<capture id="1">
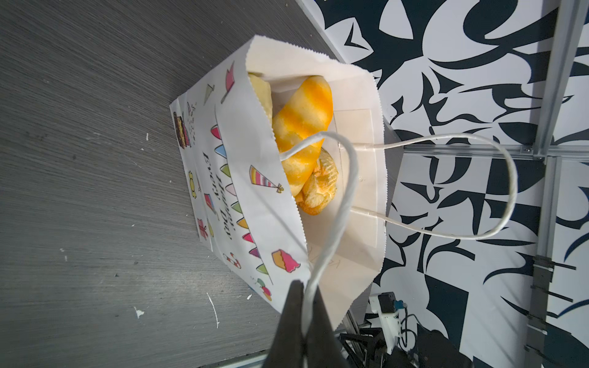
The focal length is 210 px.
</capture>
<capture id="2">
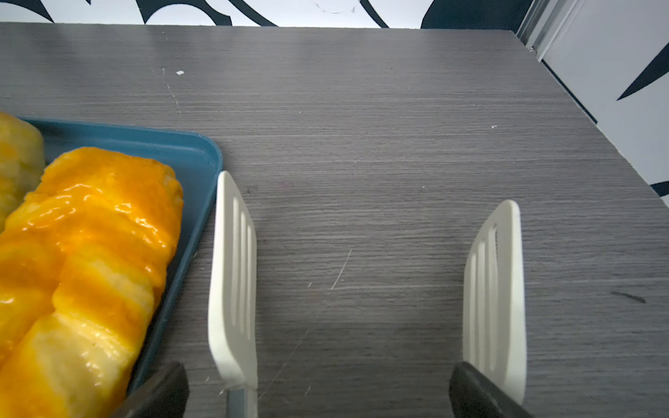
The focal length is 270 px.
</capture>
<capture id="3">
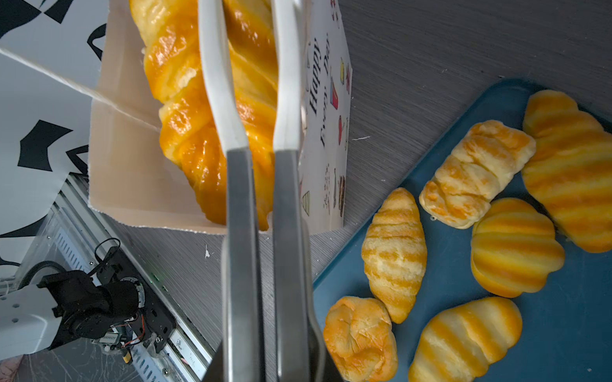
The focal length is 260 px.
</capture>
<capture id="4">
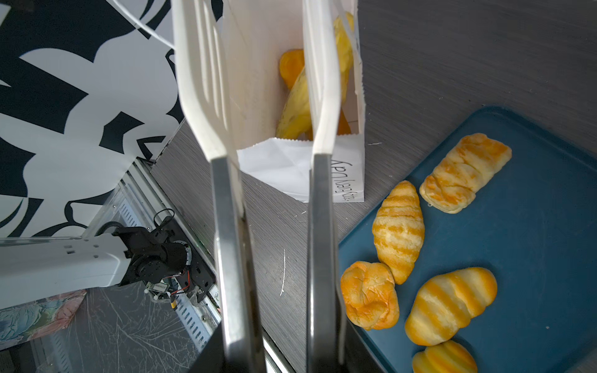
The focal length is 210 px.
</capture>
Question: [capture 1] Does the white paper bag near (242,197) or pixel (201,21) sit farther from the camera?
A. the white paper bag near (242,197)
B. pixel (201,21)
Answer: B

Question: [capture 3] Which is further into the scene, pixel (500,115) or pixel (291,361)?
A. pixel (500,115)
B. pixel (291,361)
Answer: A

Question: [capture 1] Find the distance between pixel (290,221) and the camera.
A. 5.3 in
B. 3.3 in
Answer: A

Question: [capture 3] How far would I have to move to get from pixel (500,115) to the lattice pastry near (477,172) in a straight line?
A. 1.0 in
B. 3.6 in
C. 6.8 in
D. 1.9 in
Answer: B

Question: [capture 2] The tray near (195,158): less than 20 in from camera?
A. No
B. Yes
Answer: B

